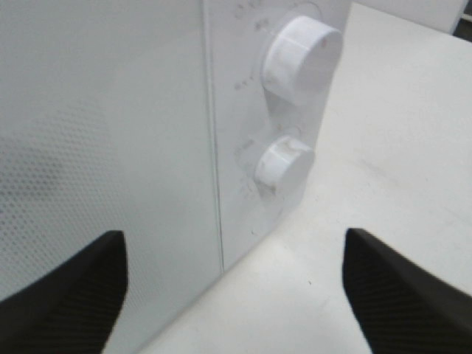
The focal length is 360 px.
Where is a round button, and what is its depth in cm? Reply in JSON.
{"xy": [284, 166], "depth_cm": 25.0}
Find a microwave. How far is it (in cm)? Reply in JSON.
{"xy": [161, 121], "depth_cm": 16.8}
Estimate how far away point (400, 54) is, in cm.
58.1
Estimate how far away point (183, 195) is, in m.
0.208
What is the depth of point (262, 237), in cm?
33.4
